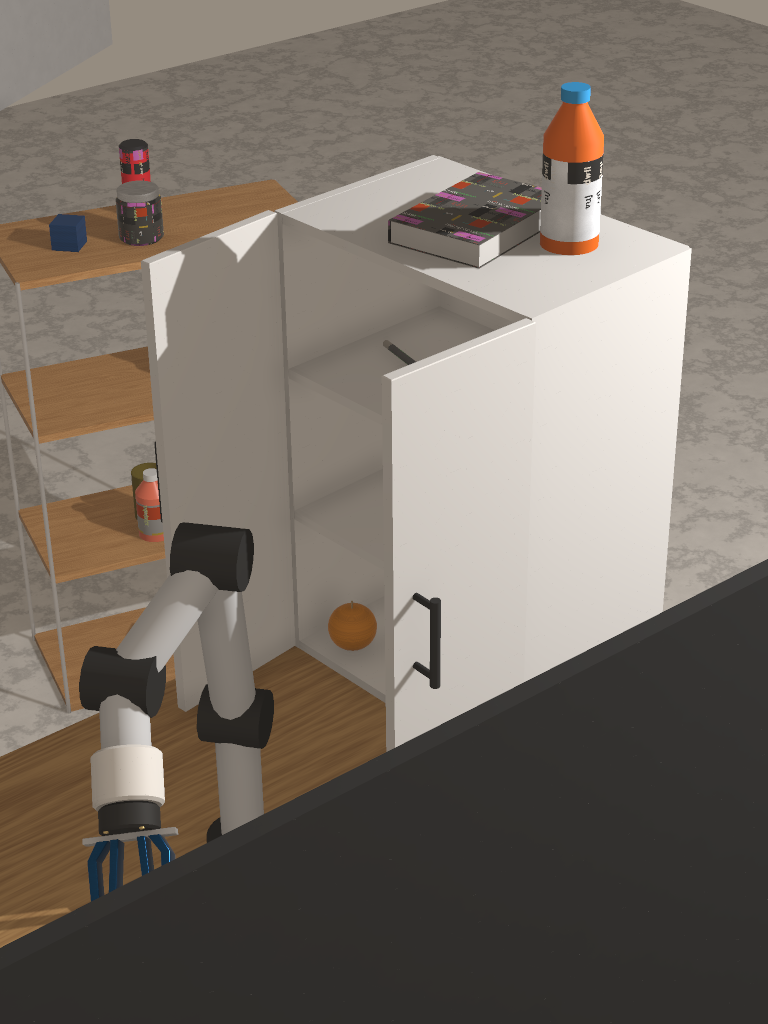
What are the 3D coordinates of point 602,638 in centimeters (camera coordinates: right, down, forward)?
(25.2, 14.6, 217.0)

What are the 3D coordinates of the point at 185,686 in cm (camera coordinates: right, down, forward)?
(-23.9, 21.0, 226.8)

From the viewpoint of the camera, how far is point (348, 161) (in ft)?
20.608

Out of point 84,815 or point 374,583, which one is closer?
point 84,815

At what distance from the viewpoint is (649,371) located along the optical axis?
6.667 ft

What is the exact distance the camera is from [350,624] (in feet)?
7.679

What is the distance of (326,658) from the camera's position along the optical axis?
7.753 ft

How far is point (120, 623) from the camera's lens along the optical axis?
3.947 meters

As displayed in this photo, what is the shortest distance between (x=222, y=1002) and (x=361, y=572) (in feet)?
3.118

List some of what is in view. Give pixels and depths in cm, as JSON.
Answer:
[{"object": "bottle", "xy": [572, 176], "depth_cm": 194.3}]

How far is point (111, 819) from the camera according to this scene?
1729 mm

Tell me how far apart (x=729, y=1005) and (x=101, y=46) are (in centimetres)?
592.0

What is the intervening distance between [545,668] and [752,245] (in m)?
3.781

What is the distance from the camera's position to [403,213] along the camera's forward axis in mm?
2021

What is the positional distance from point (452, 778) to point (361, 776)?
0.335ft

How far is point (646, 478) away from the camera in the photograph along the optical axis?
210.8cm

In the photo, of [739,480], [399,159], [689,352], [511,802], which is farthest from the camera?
[399,159]
